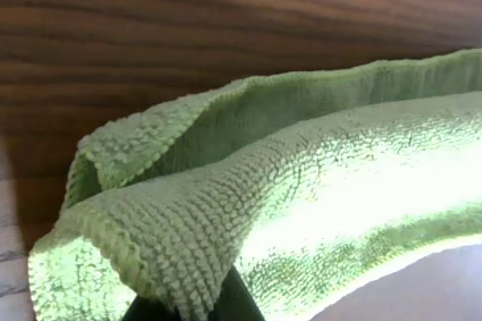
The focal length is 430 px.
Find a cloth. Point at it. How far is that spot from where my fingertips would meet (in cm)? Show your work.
Where the fingertips would meet: at (187, 265), depth ≈ 9.5 cm
Cloth: at (304, 177), depth ≈ 13.6 cm
Forward = object depth - fingertip depth = 13.6 - 9.5 = 4.1 cm
Right of the fingertips ≈ 3.6 cm
Down from the fingertips ≈ -1.4 cm
Straight-line distance = sqrt(forward^2 + right^2 + down^2) = sqrt(4.1^2 + 3.6^2 + (-1.4)^2) = 5.6 cm
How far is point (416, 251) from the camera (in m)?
0.199
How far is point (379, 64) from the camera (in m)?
0.188
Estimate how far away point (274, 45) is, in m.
0.151
